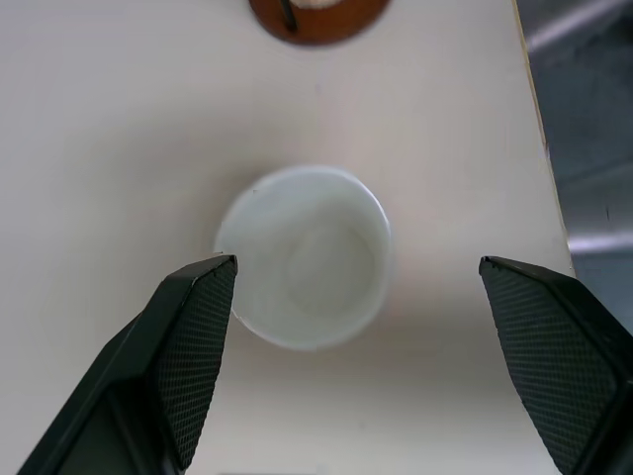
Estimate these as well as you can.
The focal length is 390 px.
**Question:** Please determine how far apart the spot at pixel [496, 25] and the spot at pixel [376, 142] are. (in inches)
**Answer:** 4.2 inches.

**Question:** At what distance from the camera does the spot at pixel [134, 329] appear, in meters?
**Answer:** 0.065 meters.

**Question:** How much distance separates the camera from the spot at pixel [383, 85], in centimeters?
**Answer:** 24.7 centimeters.

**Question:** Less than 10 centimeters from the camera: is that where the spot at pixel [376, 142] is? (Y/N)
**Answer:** N.

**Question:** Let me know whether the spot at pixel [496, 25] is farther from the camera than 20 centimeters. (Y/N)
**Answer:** Y.

